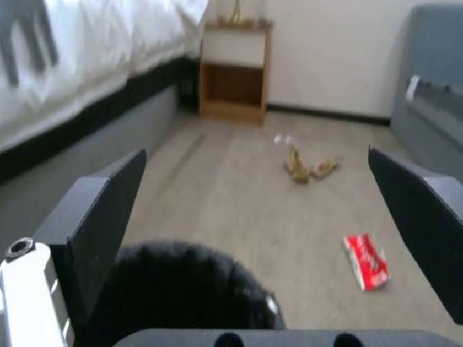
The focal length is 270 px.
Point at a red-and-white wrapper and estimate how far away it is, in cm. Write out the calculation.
Position in the image: (370, 265)
Opposite edges: (358, 235), (377, 287)
Size in the image = sqrt((377 - 358)^2 + (287 - 235)^2) = 55 px
Physical size ≈ 14.2 cm
Depth = focal length * physical size / size in the image = 270 * 14.2 / 55 = 69.7 cm
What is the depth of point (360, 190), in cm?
109.7
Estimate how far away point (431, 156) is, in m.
1.170
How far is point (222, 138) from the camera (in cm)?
145.2
